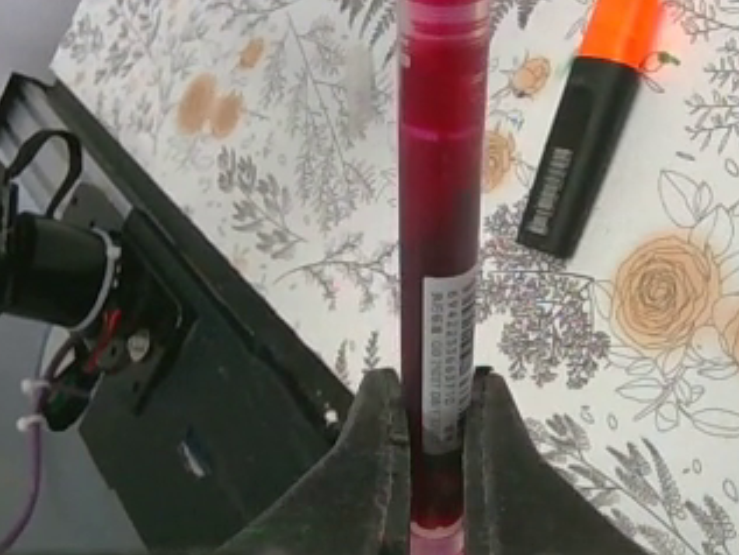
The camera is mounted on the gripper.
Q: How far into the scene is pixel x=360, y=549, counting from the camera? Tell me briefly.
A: Around 3.1 in.
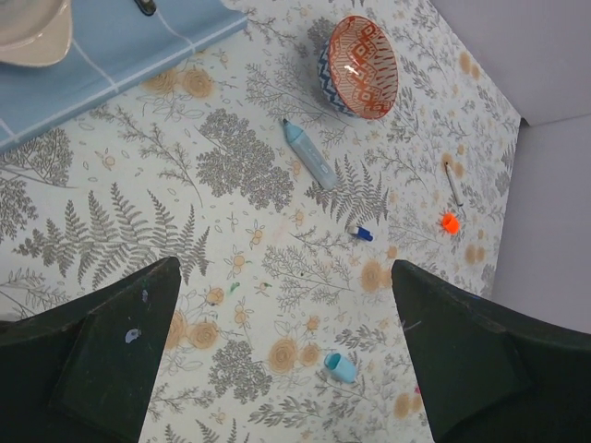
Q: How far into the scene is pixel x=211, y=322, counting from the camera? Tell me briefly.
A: Around 14.4 in.
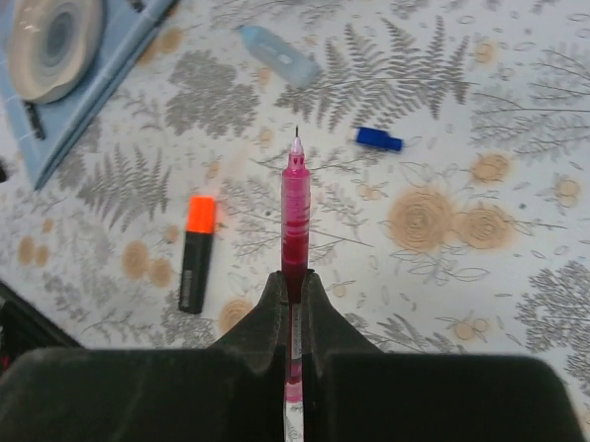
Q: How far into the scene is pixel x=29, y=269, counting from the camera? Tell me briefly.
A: Around 19.7 in.
